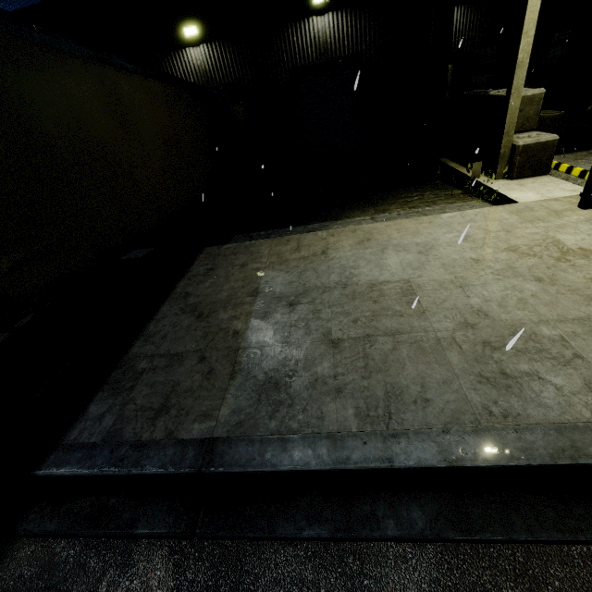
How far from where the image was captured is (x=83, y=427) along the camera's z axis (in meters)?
3.34

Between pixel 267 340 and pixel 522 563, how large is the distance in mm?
3033

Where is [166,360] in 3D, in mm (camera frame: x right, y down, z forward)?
(-1764, 879, 4047)

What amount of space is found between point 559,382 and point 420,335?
131cm

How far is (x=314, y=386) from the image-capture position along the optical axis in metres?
3.25

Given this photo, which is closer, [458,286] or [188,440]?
[188,440]

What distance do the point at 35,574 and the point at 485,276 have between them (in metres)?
5.93

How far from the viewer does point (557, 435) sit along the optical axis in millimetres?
2398

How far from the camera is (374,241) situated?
5953mm

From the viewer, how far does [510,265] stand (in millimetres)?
4492

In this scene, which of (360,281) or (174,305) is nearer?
(360,281)

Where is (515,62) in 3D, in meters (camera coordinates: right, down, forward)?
(5.20, -5.53, 7.00)

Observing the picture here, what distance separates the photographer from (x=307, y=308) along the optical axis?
14.7 feet

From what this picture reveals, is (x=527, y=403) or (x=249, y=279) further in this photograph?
(x=249, y=279)

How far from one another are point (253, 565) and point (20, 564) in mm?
2089

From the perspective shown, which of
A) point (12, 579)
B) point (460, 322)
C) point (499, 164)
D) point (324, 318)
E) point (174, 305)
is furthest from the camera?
point (499, 164)

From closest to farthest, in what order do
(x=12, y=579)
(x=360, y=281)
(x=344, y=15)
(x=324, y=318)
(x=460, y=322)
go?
1. (x=12, y=579)
2. (x=460, y=322)
3. (x=324, y=318)
4. (x=360, y=281)
5. (x=344, y=15)

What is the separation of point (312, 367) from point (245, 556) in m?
1.77

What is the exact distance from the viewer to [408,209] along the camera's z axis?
349 inches

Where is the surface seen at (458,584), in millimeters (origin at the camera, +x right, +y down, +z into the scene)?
(1101, 1954, 2008)

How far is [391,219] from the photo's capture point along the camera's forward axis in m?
8.32

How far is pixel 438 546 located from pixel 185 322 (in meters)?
4.07

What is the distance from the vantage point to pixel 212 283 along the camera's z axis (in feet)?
18.6
